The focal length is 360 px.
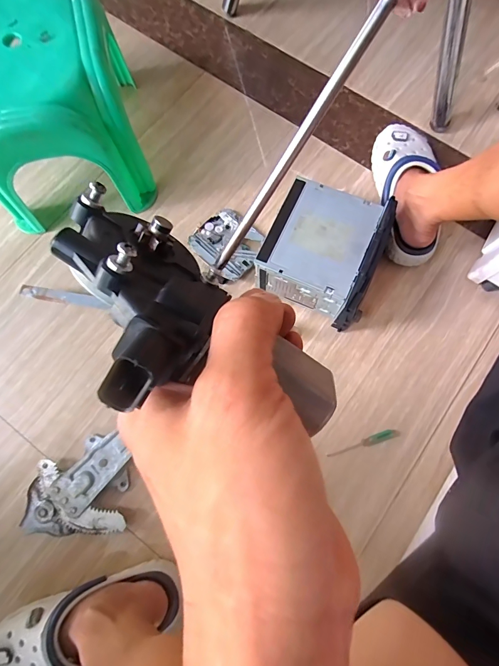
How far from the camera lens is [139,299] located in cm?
14.2

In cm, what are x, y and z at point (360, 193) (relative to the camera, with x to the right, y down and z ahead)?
(23.2, -29.1, 74.7)

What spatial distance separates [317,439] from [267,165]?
1.716 feet

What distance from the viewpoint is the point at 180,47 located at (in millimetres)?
765

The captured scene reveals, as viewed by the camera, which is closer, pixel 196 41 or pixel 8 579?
pixel 8 579

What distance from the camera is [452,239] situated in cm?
68.4

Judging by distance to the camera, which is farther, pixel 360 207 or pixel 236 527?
pixel 360 207

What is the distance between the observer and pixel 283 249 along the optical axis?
0.57 meters

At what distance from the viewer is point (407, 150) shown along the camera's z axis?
651mm

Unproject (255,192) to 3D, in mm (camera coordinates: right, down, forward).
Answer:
(12, -277, 707)

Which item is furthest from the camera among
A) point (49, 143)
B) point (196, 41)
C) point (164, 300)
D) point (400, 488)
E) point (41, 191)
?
point (196, 41)

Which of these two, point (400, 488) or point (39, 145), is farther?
point (400, 488)

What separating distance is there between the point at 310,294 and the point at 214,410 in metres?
0.50

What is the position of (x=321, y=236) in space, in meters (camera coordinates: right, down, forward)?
(0.116, -0.154, 0.572)

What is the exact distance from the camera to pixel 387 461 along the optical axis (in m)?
0.59

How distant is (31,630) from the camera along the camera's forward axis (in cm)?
48.1

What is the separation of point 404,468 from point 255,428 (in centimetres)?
58.0

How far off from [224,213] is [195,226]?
0.06 metres

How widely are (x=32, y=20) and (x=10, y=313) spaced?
0.46 meters

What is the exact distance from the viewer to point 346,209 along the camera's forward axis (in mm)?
579

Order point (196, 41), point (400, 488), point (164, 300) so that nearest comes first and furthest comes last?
point (164, 300) → point (400, 488) → point (196, 41)

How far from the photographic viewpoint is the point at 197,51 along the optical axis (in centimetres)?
75.7

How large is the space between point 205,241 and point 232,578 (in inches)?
24.20
